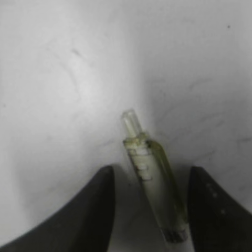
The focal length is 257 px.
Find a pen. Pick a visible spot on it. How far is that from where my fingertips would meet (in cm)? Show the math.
Where the fingertips would meet: at (150, 184), depth ≈ 12.0 cm
Pen: at (153, 180), depth ≈ 11.5 cm
Forward = object depth - fingertip depth = 11.5 - 12.0 = -0.5 cm
Right of the fingertips ≈ 0.1 cm
Down from the fingertips ≈ -0.3 cm
Total distance = sqrt(forward^2 + right^2 + down^2) = sqrt((-0.5)^2 + 0.1^2 + (-0.3)^2) = 0.6 cm
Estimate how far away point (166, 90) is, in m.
0.118
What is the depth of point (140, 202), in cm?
12.6
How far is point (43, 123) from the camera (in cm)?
11.8
